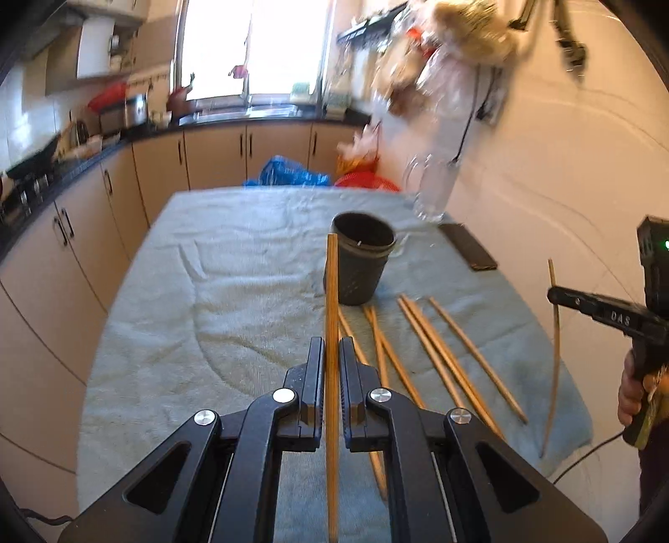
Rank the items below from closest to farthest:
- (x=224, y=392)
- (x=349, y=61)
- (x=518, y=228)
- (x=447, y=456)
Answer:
(x=447, y=456) → (x=224, y=392) → (x=518, y=228) → (x=349, y=61)

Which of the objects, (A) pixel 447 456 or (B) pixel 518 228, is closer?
(A) pixel 447 456

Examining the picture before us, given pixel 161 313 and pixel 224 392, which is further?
pixel 161 313

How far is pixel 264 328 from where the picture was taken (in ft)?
0.977

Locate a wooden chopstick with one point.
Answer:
(331, 301)

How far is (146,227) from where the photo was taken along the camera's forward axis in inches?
53.83

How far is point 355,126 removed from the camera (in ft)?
4.321

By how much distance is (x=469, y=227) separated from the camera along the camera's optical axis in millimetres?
711

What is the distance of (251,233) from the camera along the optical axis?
1.447 feet

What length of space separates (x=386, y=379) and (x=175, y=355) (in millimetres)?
241

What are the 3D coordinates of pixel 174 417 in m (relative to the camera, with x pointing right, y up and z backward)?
(-0.157, -0.139, -0.193)

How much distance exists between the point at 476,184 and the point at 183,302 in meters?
0.789

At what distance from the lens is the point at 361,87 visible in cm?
128.0

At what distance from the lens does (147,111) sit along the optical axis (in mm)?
1049

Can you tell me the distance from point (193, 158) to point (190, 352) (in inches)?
54.54

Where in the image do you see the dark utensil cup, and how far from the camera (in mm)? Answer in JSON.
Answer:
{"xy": [360, 267], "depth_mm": 301}

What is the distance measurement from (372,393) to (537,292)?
2.096 ft

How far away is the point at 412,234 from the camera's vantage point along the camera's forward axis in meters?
0.516

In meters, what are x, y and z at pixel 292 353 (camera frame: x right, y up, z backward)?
(-0.046, -0.084, -0.279)
